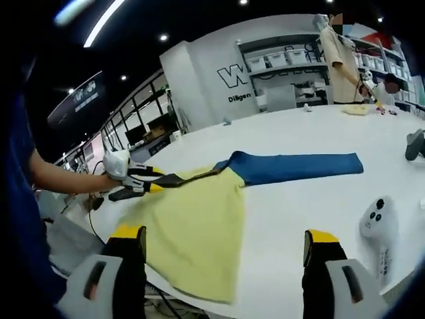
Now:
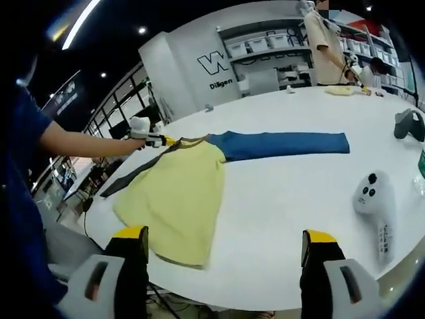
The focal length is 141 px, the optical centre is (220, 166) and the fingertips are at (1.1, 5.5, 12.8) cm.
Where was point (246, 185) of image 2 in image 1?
[262, 209]
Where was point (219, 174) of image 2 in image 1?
[239, 200]
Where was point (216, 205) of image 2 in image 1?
[236, 236]
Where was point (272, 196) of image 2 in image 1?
[287, 221]
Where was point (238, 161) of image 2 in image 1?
[257, 186]
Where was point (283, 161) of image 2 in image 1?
[300, 185]
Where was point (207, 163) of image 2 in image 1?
[224, 188]
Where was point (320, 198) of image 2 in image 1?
[331, 221]
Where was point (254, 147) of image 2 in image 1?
[270, 170]
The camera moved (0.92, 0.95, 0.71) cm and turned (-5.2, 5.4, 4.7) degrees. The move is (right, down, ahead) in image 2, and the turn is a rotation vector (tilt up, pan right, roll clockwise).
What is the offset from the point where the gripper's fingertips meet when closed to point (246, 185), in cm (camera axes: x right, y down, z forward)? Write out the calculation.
Match in image 1: (262, 209)
Lens distortion: small
Without the rotation = (262, 209) rotated by (5.2, -5.4, -4.7) degrees = (250, 192)
Disparity in y = 192 - 185 = 7 px, too small to triangulate
Estimated depth: about 25.5 cm
Right of the camera = (x - centre x) * depth / focal length = (246 - 220) * 25.5 / 141 = 4.7 cm
Down from the camera = (y - centre y) * depth / focal length = (185 - 166) * 25.5 / 141 = 3.4 cm
From the fingertips = (right, down, depth) - fingertips = (4.7, 3.4, 25.5) - (1.1, 5.5, 12.8) = (3.6, -2.1, 12.7) cm
Between the fingers? no
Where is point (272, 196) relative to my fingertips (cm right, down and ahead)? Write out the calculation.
Match in image 1: (287, 221)
Lens distortion: too large to triangulate
Estimated depth: about 21.1 cm
Right of the camera: about 8.3 cm
Down from the camera: about 4.7 cm
From the fingertips = (right, down, depth) - fingertips = (8.3, 4.7, 21.1) - (1.1, 5.5, 12.8) = (7.2, -0.8, 8.3) cm
Between the fingers? no
